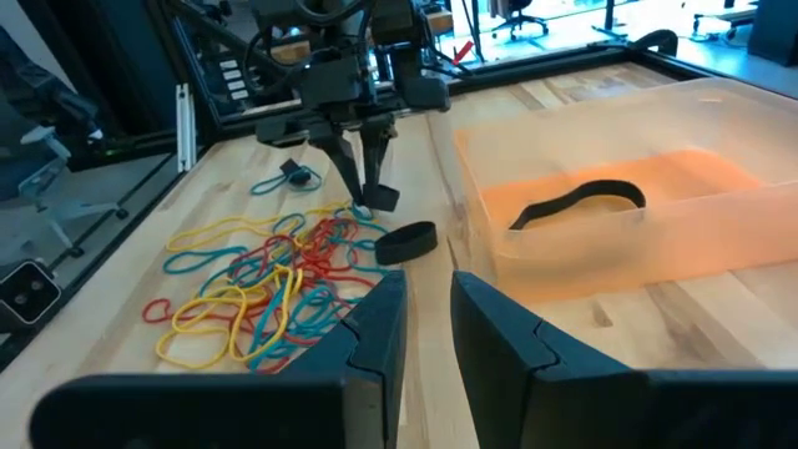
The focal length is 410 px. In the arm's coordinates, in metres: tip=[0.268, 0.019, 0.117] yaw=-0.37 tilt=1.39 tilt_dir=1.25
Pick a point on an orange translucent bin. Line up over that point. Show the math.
Orange translucent bin: at (696, 137)
Where the gripper would land: below the picture
Error right in the picture ≈ 0.256 m
Error up in the picture ≈ 0.294 m
Picture right, in the arm's axes = (cos(yaw), sin(yaw)) = (cos(-0.37), sin(-0.37)) = (0.932, -0.362)
Picture up, in the arm's axes = (-sin(yaw), cos(yaw)) = (0.362, 0.932)
Move = error right * picture right + error up * picture up = 0.256 * (0.932, -0.362) + 0.294 * (0.362, 0.932) = (0.345, 0.181) m
New position = tip + move = (0.268, 0.019) + (0.345, 0.181) = (0.613, 0.200) m
Distance to move = sqrt(0.345^2 + 0.181^2) = 0.390 m
Lined up before the move (within 0.02 m)? 0.390 >= 0.02, so no
